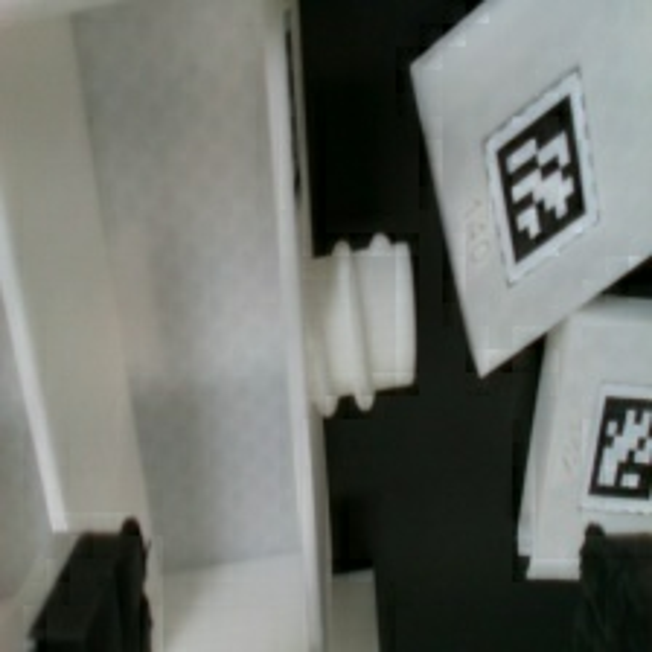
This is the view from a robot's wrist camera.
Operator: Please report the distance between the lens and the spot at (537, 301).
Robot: 12.9 centimeters
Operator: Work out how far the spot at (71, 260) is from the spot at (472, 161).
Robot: 10.3 centimeters
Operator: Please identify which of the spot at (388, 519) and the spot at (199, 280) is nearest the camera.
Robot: the spot at (199, 280)
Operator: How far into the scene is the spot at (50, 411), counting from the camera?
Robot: 10.5 centimeters
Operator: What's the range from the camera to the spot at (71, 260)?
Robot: 11.5 centimeters
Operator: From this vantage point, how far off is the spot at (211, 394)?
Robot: 14.6 centimeters
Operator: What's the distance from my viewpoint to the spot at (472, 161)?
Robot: 12.1 centimeters
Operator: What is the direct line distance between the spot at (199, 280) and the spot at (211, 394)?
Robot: 2.2 centimeters
